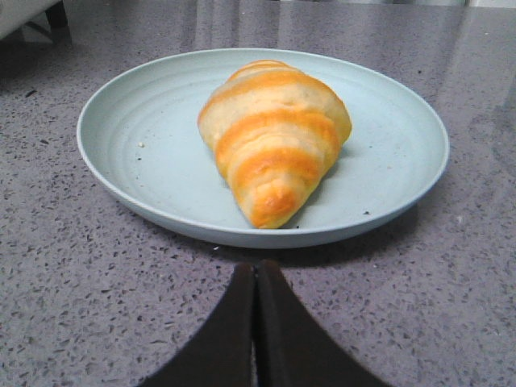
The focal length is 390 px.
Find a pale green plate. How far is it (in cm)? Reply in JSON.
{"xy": [138, 138], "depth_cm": 23.9}
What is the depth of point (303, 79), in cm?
20.3
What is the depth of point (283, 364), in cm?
6.6
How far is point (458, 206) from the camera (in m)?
0.207
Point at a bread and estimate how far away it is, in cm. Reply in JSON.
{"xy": [275, 146], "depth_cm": 18.4}
